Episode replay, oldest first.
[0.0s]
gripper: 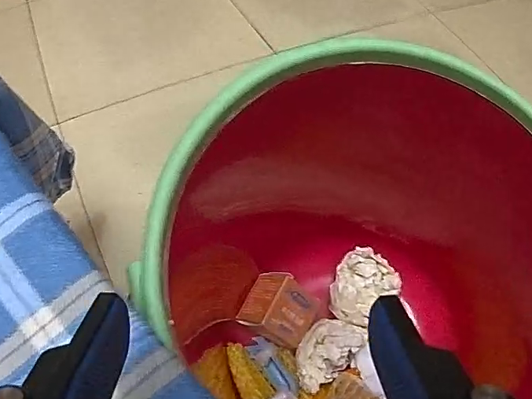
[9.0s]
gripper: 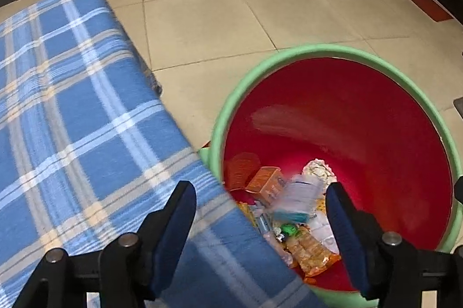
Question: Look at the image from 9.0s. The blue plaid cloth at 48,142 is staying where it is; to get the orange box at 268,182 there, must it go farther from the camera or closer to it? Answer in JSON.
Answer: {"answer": "closer"}

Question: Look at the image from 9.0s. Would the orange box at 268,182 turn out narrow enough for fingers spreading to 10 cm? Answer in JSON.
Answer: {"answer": true}

